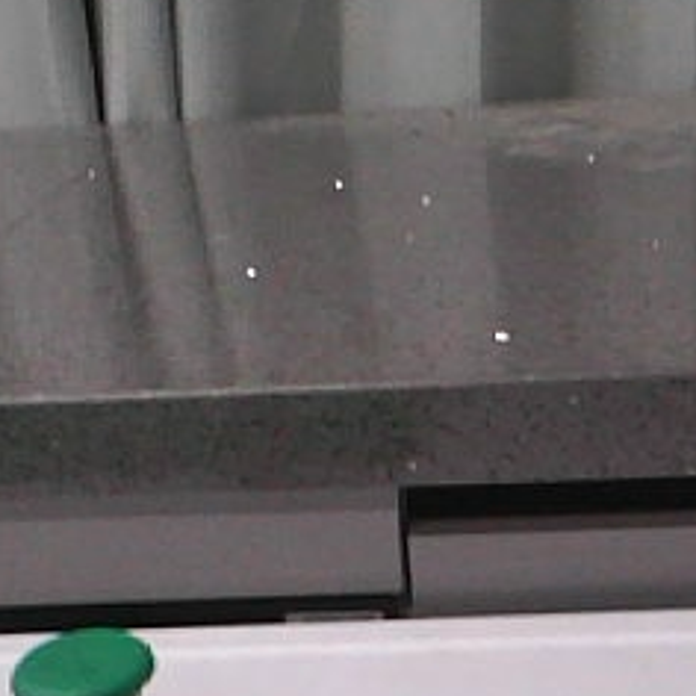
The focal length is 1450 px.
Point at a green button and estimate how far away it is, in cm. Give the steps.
Location: (81, 673)
Edges: (13, 673), (151, 673)
Apparent span = 151 - 13 = 138 px
Physical span ≈ 3.6 cm
Distance from the camera = focal length × physical span / apparent span = 1450 × 3.6 / 138 = 37.8 cm
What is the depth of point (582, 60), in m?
1.048
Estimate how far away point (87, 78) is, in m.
1.029
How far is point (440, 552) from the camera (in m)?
0.557
